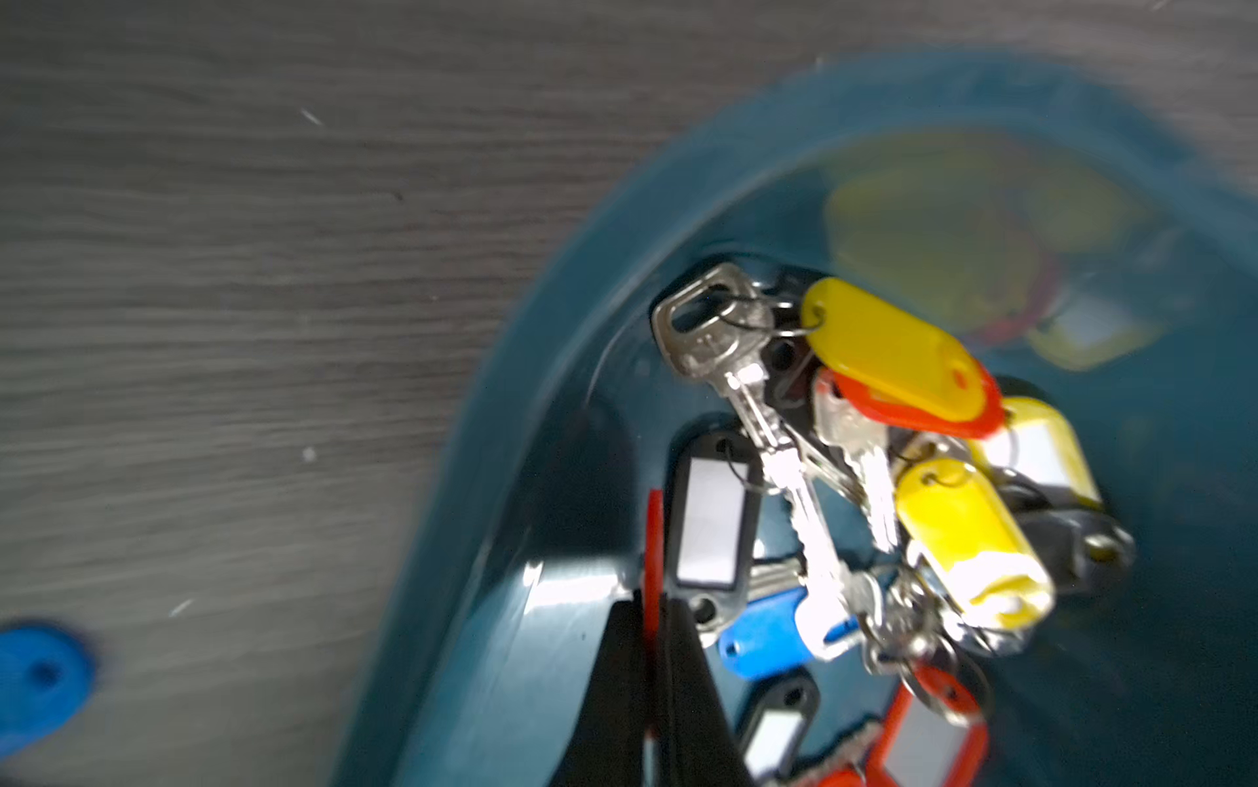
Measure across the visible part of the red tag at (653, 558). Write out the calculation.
Actual size ≈ 3.3 cm
Opposite edges: (648, 657), (658, 489)
Size in pixels = √((658 − 648)² + (657 − 489)²) = 168 px
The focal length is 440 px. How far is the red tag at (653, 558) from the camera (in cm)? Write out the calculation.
Distance = focal length × actual size ÷ size in pixels = 440 × 3.3 ÷ 168 = 8.6 cm
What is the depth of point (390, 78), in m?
0.083
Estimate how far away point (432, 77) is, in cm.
8.4
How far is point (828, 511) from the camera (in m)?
0.117
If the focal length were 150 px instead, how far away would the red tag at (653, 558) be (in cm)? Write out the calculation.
Distance = focal length × actual size ÷ size in pixels = 150 × 3.3 ÷ 168 = 2.9 cm
